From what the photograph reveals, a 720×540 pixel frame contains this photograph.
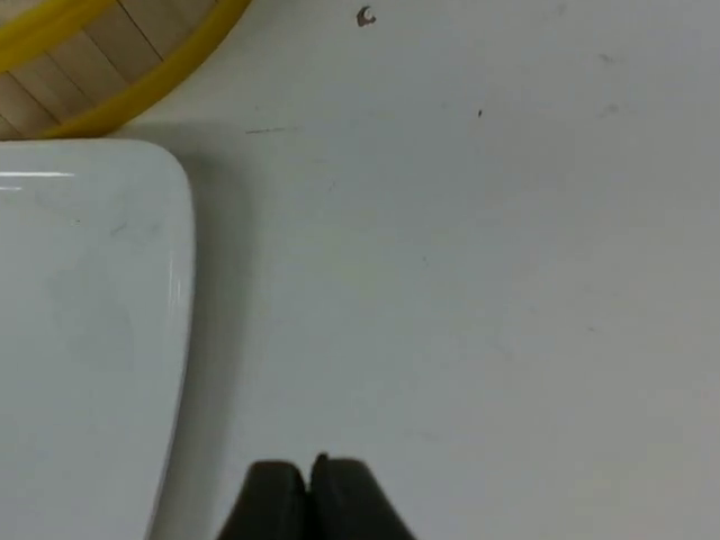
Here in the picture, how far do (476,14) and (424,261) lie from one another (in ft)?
0.357

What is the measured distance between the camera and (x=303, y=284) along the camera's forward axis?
0.384 metres

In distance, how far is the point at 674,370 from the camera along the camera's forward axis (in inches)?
13.18

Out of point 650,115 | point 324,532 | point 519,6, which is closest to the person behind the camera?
point 324,532

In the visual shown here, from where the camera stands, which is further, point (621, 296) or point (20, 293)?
point (20, 293)

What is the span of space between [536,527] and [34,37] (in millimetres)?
255

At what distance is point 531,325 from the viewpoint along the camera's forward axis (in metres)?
0.353

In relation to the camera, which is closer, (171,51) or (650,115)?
(650,115)

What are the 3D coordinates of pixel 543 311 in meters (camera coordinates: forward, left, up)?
(0.355, -0.062, -0.014)

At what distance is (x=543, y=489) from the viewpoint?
1.079 ft

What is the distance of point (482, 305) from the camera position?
1.186 ft

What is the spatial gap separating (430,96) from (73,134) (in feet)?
0.509

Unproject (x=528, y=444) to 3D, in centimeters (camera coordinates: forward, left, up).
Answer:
(33.6, -5.4, -5.7)

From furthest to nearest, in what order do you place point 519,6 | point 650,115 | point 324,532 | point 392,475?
point 519,6
point 650,115
point 392,475
point 324,532

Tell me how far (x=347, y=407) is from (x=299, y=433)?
1.9cm

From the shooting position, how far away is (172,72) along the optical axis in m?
0.436

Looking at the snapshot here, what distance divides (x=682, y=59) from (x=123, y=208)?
0.219m

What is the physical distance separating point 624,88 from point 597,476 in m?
0.143

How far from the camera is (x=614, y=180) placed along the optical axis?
36.8cm

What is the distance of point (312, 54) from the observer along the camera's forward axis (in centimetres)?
42.9

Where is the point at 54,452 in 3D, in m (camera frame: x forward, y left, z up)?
(0.376, 0.115, -0.069)

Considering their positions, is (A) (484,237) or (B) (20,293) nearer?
(A) (484,237)

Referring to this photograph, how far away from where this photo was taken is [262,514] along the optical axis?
0.326ft
